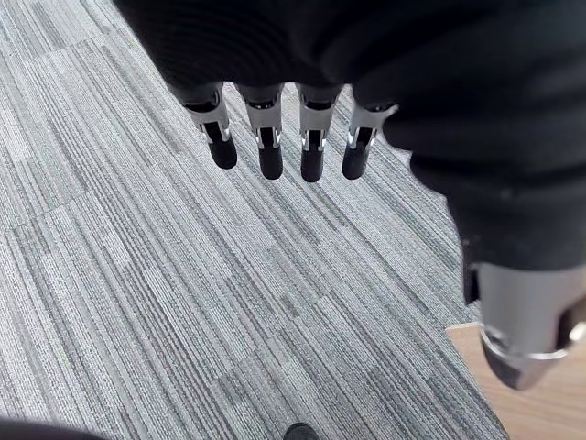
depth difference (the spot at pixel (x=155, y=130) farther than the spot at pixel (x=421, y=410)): 16 centimeters
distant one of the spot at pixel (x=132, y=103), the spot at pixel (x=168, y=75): the spot at pixel (x=132, y=103)
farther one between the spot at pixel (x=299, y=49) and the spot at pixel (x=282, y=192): the spot at pixel (x=282, y=192)
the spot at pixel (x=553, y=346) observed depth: 5 centimeters
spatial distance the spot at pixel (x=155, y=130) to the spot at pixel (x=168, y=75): 67 centimeters
